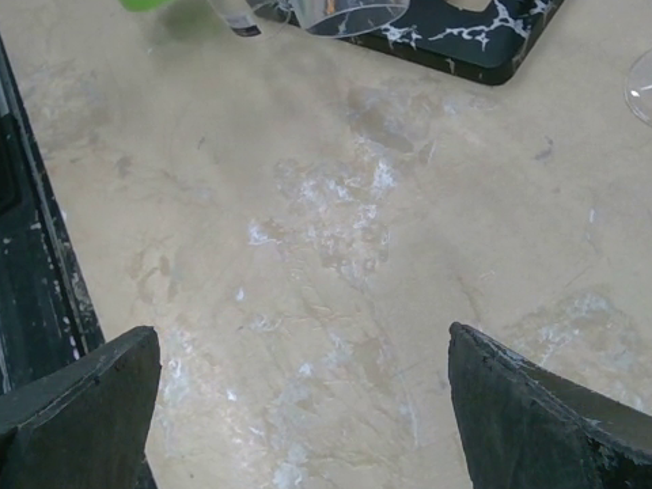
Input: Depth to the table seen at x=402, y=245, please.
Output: 0.397 m.
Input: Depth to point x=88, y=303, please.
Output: 0.464 m.
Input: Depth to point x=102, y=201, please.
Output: 0.506 m.
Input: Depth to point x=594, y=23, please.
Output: 0.424 m.
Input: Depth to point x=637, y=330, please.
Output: 0.330 m.
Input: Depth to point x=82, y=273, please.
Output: 0.479 m.
